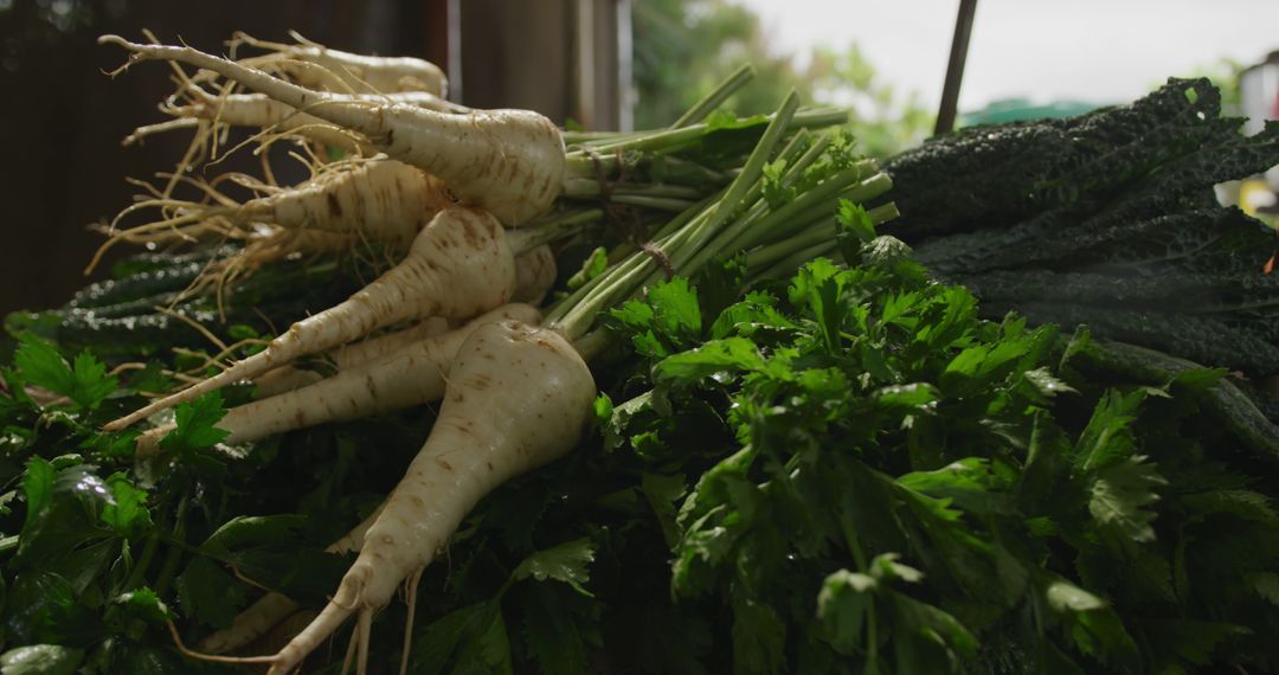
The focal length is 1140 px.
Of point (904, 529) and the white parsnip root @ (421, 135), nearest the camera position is point (904, 529).
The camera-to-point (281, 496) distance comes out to 536mm.
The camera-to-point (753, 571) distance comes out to 387mm.
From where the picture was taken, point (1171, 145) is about 561mm away.
